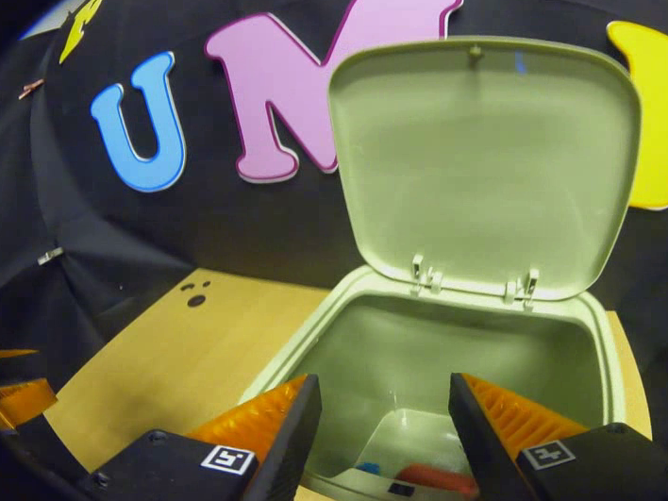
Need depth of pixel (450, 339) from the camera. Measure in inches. 9.8 inches
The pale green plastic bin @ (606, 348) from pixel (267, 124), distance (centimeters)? 45.7 centimeters
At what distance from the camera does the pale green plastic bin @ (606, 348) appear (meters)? 0.112 meters
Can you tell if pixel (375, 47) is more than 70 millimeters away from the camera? Yes
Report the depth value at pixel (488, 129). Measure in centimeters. 14.0 centimeters
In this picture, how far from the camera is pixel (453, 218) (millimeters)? 187 millimeters
